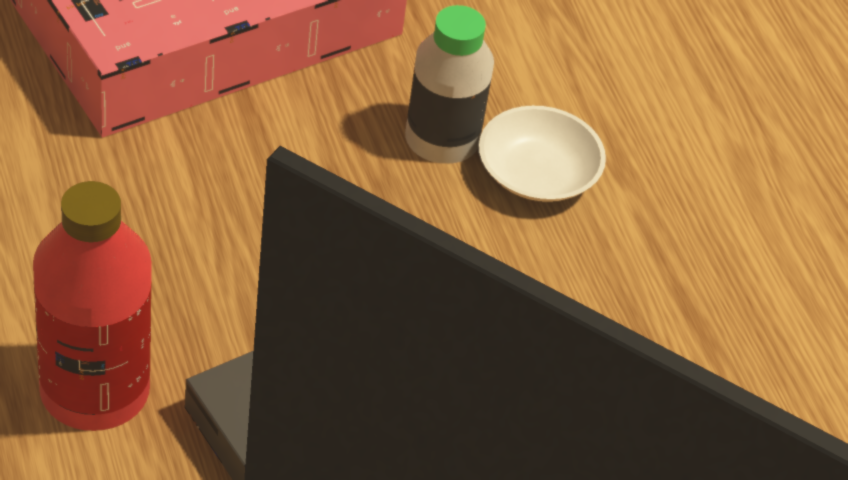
[INFO] the bottle seen at 93,312/the bowl seen at 542,153 closer to camera: bottle
[INFO] the point at 481,243 z distance from camera (metres): 1.29
[INFO] depth to the point at 516,443 (metres): 0.75
[INFO] camera range to the point at 449,329 (metres): 0.73
[INFO] estimated depth of the point at 15,316 (metres): 1.22
[INFO] est. distance the bottle seen at 93,312 to the point at 483,62 (metres): 0.31
